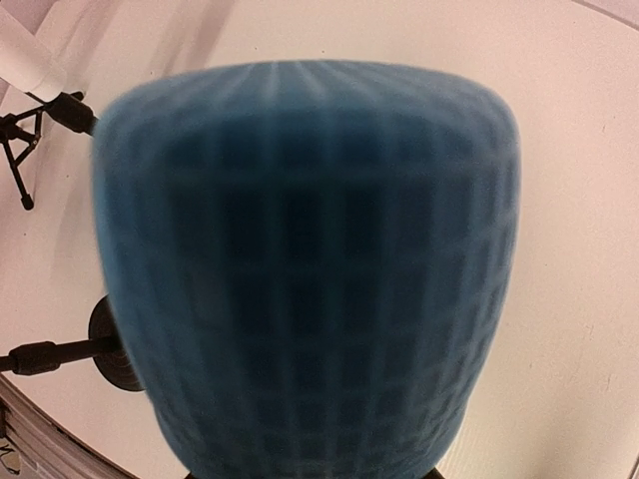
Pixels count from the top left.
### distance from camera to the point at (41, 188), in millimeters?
382 mm.

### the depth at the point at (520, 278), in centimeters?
26.4 cm.

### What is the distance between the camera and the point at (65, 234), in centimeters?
36.0 cm.

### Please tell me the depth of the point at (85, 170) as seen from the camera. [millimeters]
366 mm.

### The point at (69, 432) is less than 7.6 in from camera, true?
No.

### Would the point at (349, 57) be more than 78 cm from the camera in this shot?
No.

